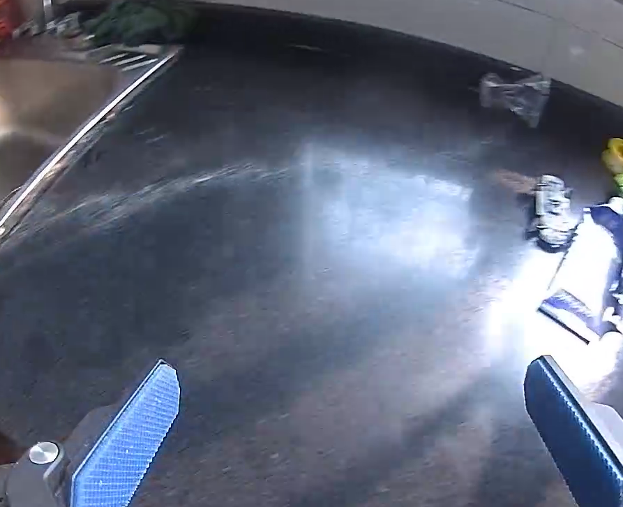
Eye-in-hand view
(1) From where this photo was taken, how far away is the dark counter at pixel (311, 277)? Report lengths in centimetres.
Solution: Around 30 cm.
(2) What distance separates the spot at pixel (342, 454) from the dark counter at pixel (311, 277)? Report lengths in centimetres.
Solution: Around 13 cm, point to point.
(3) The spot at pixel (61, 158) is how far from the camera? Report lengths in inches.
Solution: The spot at pixel (61, 158) sits about 15 in away.
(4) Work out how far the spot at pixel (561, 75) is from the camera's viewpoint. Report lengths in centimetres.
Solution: Looks like 41 cm.
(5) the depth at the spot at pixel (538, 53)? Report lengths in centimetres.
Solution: It's roughly 40 cm from the lens.
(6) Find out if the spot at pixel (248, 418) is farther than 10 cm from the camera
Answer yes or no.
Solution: yes
